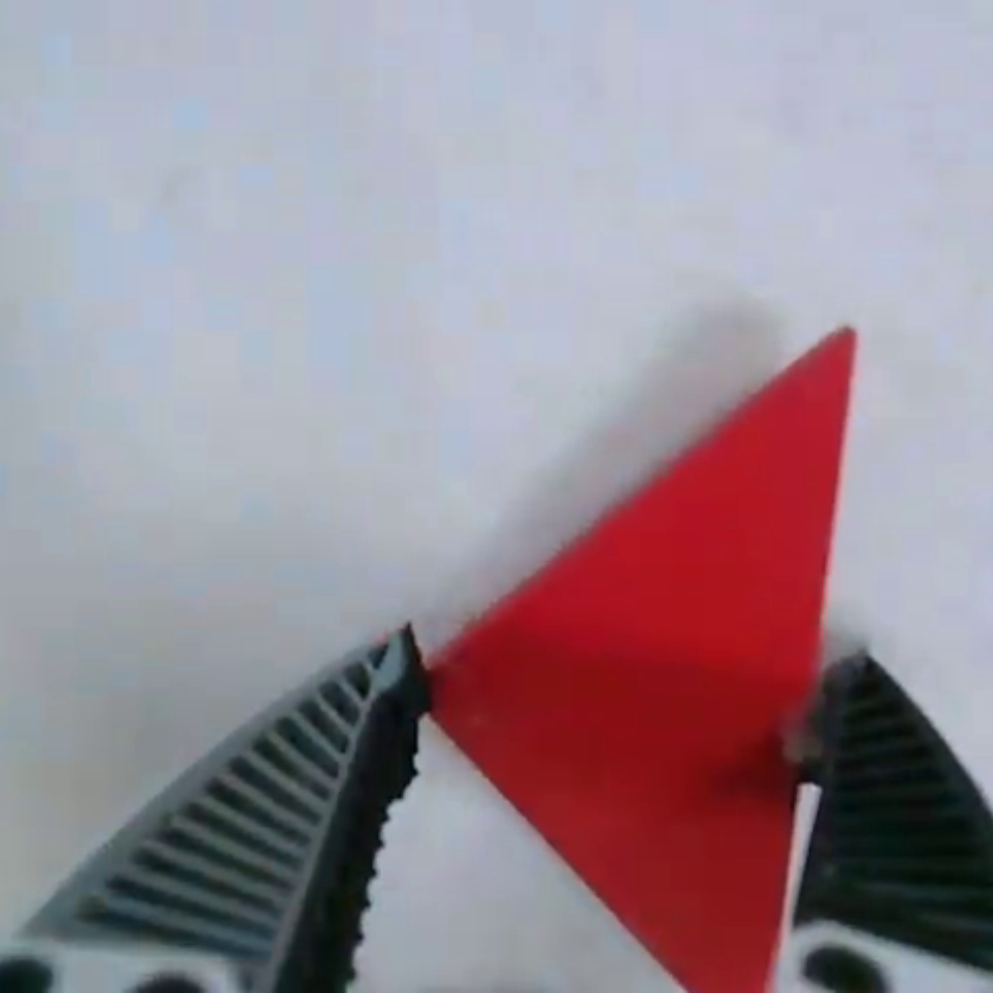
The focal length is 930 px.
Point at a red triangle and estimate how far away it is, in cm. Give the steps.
Position in the image: (621, 694)
Opposite edges: (482, 618), (814, 667)
Size in the image = √((814 − 482)² + (667 − 618)²) = 336 px
True size ≈ 4.1 cm
Depth = focal length × true size ÷ size in the image = 930 × 4.1 ÷ 336 = 11.3 cm
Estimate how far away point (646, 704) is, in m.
0.119
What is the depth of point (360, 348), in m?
0.117
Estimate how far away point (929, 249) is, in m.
0.108
